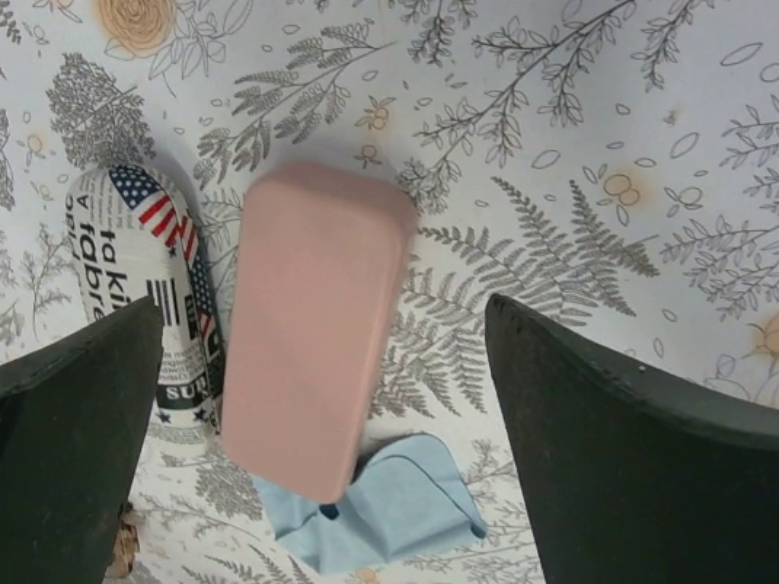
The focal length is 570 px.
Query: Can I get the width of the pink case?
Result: About 67 mm
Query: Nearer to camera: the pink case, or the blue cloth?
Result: The pink case
